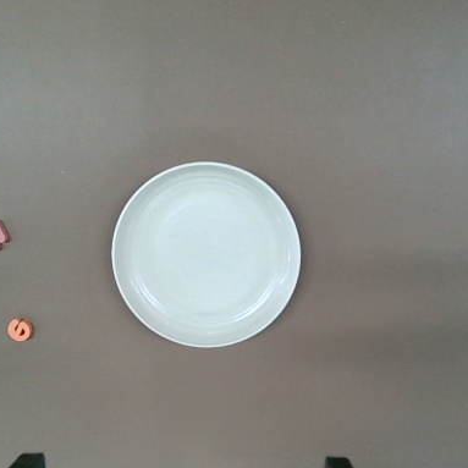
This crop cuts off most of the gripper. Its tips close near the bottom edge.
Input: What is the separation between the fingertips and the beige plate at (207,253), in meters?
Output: It's 0.369m.
